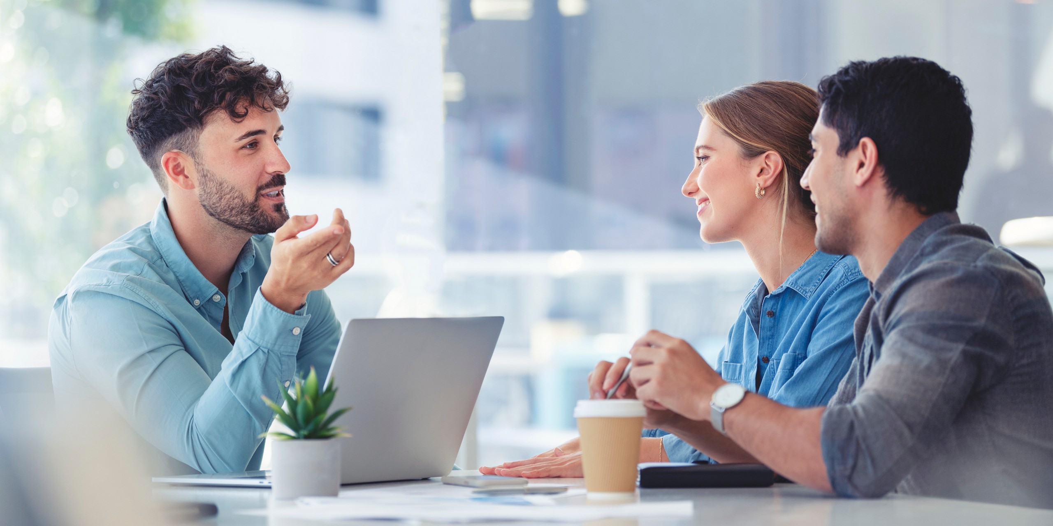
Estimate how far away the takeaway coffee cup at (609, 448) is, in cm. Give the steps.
Edge pixels: (609, 399), (609, 494)
Actual span ≈ 11.4 cm
Span in pixels = 494 − 399 = 95 px
Focal length ≈ 2380 px
Depth = focal length × actual span ÷ span in pixels = 2380 × 11.4 ÷ 95 = 285.6 cm
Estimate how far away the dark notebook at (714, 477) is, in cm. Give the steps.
Edge pixels: (638, 475), (775, 475)
Actual span ≈ 17.2 cm
Span in pixels = 775 − 638 = 137 px
Depth = focal length × actual span ÷ span in pixels = 2380 × 17.2 ÷ 137 = 298.8 cm
